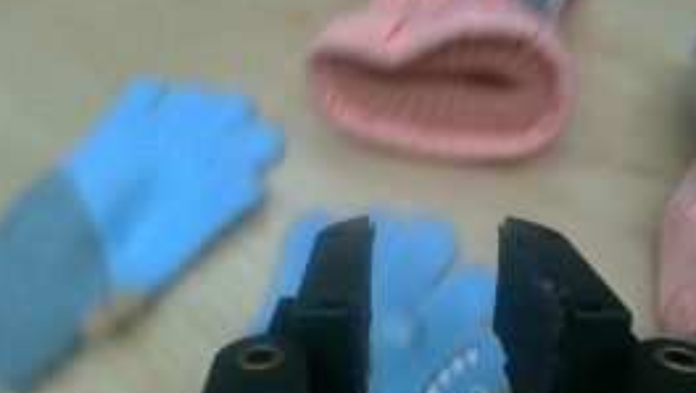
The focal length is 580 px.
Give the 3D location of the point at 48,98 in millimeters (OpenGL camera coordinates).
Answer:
(-130, 42, -260)

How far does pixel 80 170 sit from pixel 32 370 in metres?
0.077

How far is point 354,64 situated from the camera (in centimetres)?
21.4

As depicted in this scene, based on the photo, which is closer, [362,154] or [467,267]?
[467,267]

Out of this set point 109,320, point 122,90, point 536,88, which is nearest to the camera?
point 109,320

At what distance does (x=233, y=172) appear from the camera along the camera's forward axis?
21.4 cm

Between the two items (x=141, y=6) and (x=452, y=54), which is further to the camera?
(x=141, y=6)

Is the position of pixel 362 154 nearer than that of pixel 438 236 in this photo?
No

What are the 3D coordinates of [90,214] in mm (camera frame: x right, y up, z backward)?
(-88, -7, -201)

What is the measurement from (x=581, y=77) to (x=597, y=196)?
0.223ft

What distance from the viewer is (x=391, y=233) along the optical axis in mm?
199

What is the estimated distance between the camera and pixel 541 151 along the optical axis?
226 millimetres

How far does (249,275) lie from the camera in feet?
0.650

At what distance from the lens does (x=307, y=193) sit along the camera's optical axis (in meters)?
0.219

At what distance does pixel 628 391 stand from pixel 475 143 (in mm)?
157

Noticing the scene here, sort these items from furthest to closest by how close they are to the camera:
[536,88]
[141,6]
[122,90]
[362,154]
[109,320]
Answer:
[141,6] > [122,90] > [362,154] > [536,88] > [109,320]

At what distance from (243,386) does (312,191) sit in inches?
6.16

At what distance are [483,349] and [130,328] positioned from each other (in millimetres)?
114

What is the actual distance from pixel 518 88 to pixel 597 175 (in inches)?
1.88

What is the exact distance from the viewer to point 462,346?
0.559 feet

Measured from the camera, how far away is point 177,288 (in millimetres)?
196

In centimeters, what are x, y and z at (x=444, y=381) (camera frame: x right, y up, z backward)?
(2.9, -5.5, -16.5)

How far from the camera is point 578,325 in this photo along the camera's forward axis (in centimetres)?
6.9
